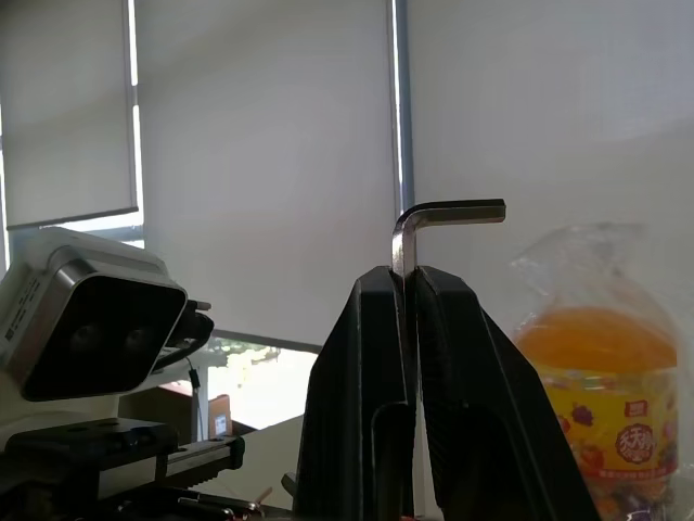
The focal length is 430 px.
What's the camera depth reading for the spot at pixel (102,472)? around 124 mm
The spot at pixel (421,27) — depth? around 831 mm
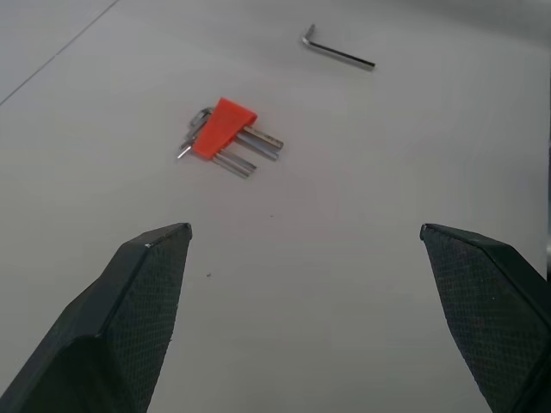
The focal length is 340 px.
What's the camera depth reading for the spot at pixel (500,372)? around 68 mm
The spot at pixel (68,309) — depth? around 62 mm
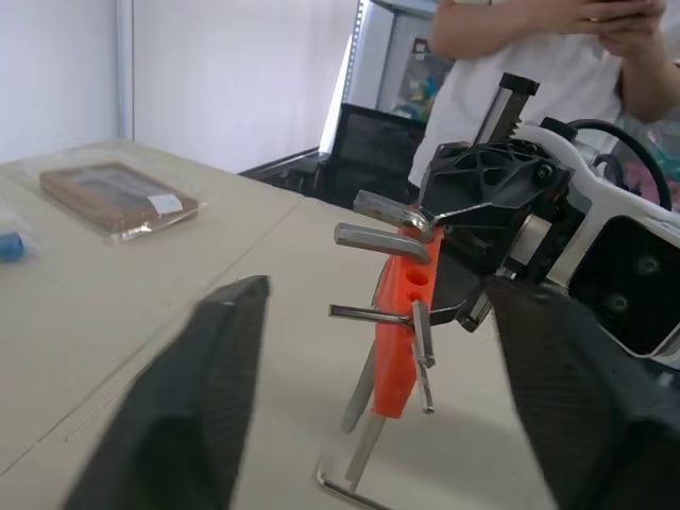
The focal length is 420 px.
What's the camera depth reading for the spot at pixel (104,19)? around 884 mm
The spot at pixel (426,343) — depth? around 96 mm
